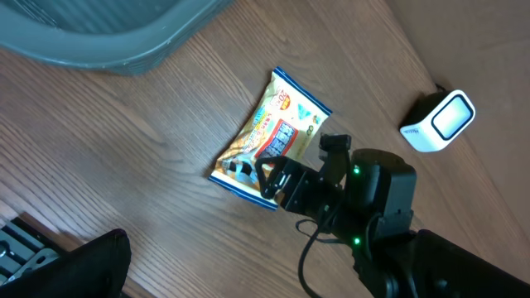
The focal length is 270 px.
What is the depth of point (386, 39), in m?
0.581
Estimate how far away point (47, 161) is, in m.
0.368
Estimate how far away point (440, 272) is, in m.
0.076
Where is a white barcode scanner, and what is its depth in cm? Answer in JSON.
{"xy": [440, 115], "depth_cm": 55.0}
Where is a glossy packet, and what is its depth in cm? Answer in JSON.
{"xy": [284, 123], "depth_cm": 46.1}
